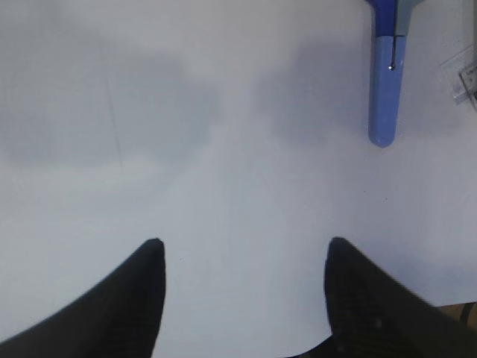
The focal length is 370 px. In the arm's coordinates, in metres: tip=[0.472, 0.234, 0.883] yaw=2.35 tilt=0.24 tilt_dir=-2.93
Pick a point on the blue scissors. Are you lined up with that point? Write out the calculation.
Blue scissors: at (391, 13)
Spot straight below the gripper: (220, 185)
Offset right in the picture ~ 0.103 m
Offset up in the picture ~ 0.106 m
Picture right, in the arm's axes = (cos(yaw), sin(yaw)) = (cos(2.35), sin(2.35)) = (-0.703, 0.711)
Picture up, in the arm's axes = (-sin(yaw), cos(yaw)) = (-0.711, -0.703)
Move = offset right * picture right + offset up * picture up = 0.103 * (-0.703, 0.711) + 0.106 * (-0.711, -0.703) = (-0.148, -0.001) m
New position = tip + move = (0.472, 0.234) + (-0.148, -0.001) = (0.324, 0.233) m
Distance to move = sqrt((-0.148)**2 + (-0.001)**2) = 0.148 m
Lined up (within 0.02 m)? 0.148 >= 0.02, so no
